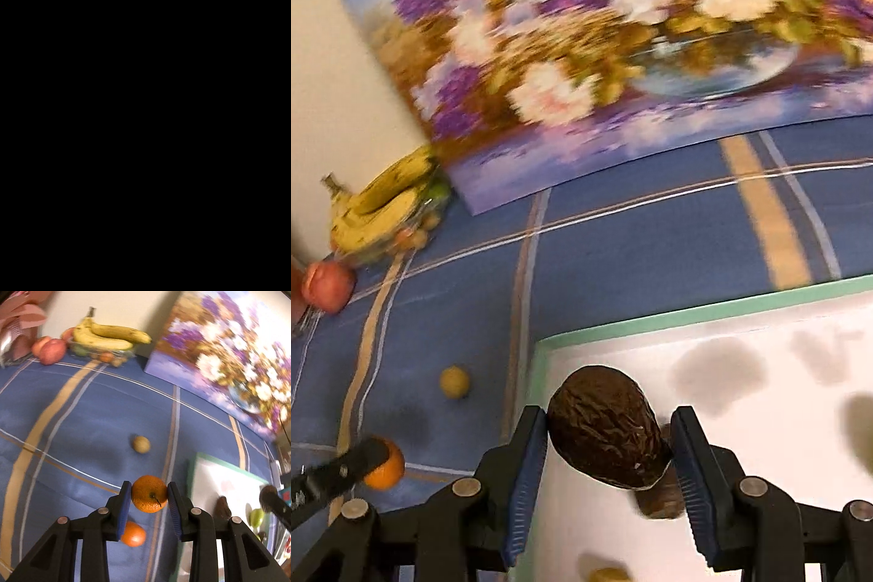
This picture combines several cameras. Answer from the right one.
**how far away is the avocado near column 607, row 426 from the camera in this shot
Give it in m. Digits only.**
0.109

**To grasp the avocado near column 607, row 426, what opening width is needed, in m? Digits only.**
0.033

